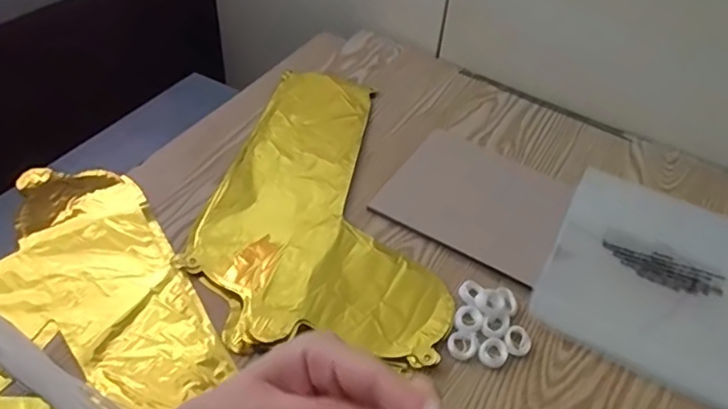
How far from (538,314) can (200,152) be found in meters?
0.403

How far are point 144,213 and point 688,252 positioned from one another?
1.818 feet

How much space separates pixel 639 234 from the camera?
1.944 feet

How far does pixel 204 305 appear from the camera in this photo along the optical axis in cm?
50.7

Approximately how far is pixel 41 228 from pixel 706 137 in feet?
2.501

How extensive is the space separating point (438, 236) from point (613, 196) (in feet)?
0.665

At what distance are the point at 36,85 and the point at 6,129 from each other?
0.086 metres

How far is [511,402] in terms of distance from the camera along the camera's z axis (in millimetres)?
464

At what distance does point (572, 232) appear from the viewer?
23.07 inches

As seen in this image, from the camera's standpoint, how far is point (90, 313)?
49.1 cm

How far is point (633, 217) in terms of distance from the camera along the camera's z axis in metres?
0.604

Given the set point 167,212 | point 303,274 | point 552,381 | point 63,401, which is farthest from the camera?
point 167,212

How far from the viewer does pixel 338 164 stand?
0.651 metres

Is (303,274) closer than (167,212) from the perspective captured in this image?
Yes

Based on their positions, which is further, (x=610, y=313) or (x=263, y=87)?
(x=263, y=87)

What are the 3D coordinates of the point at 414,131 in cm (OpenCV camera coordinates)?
(6.3, -9.1, 71.0)

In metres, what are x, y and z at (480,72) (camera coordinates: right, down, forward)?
(0.167, -0.189, 0.815)

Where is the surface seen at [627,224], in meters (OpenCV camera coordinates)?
(0.278, 0.022, 0.599)

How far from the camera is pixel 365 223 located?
59.4 cm

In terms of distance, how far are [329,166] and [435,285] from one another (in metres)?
0.194

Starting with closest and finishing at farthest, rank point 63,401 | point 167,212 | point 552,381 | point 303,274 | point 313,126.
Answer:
point 63,401, point 552,381, point 303,274, point 167,212, point 313,126

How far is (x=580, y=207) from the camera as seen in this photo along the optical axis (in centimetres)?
61.1

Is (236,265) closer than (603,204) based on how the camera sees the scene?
Yes
